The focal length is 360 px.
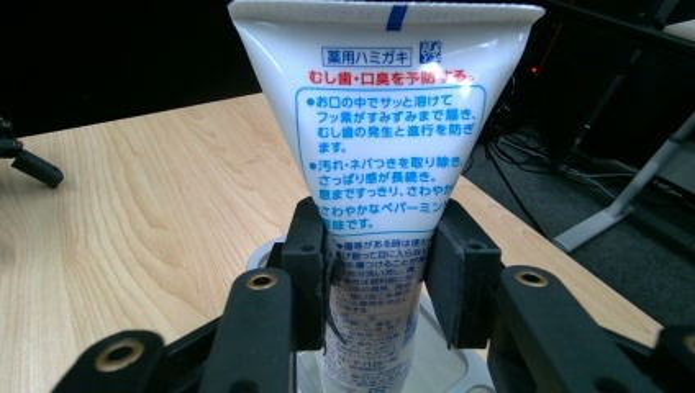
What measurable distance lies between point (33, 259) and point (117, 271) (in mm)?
72

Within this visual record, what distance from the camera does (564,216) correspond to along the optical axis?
139.7cm

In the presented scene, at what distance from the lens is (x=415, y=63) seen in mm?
71

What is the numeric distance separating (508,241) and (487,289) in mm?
338

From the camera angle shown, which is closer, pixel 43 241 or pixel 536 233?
pixel 43 241

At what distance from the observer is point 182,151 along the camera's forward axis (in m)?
0.43

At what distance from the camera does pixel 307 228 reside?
3.26 inches

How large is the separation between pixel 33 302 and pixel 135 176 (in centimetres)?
15.5

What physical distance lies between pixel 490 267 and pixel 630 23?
1054 mm

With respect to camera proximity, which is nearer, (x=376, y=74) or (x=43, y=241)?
(x=376, y=74)

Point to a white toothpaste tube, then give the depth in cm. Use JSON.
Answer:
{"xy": [386, 154], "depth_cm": 7.7}

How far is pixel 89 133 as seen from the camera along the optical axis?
433 mm

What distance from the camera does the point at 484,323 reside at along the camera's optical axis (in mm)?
77

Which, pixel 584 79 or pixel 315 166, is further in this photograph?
pixel 584 79

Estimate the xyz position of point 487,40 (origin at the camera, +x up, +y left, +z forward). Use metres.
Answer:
(0.031, -0.028, 0.071)

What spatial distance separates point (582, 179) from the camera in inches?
62.82

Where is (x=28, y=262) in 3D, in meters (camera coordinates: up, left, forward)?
(-0.056, 0.269, 0.299)

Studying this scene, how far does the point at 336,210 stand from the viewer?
8.1cm
